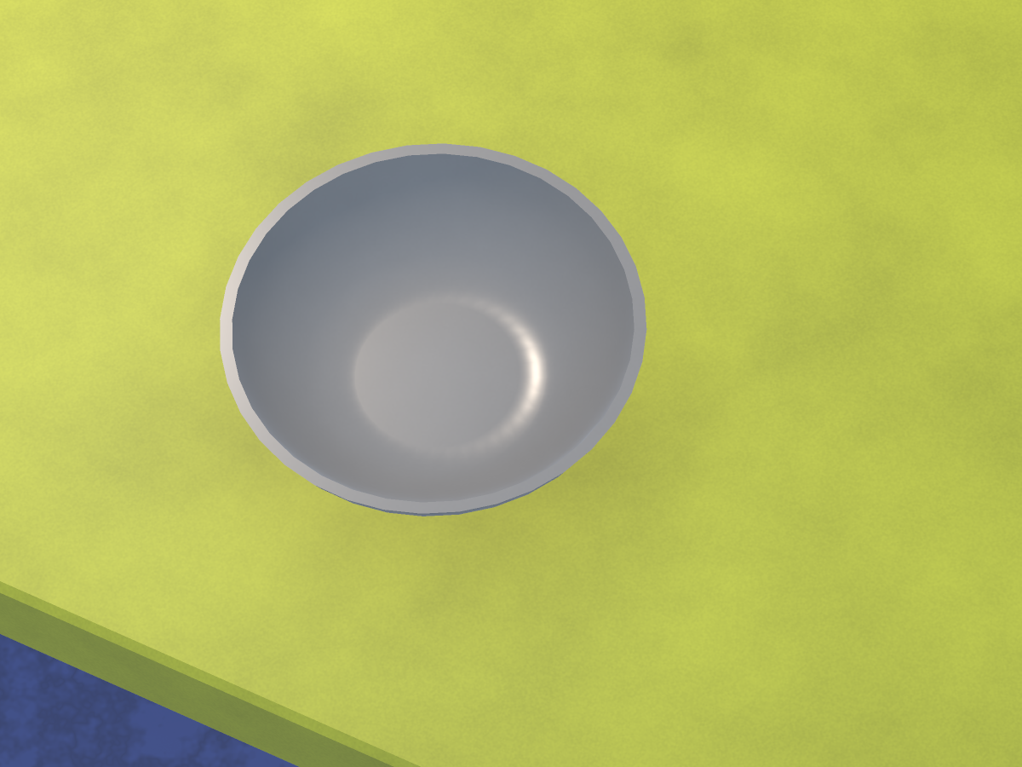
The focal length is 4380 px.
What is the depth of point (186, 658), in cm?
105.1
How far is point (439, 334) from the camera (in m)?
1.089
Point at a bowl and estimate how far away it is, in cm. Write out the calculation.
Pixel: (433, 329)
Edges: (221, 341), (645, 318)
Size in pixels = √((645 - 221)² + (341 - 318)²) = 425 px
Actual size ≈ 10.3 cm
Distance from the camera = focal length × actual size / size in pixels = 4380 × 10.3 / 425 = 106.2 cm
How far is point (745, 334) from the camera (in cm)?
109.1
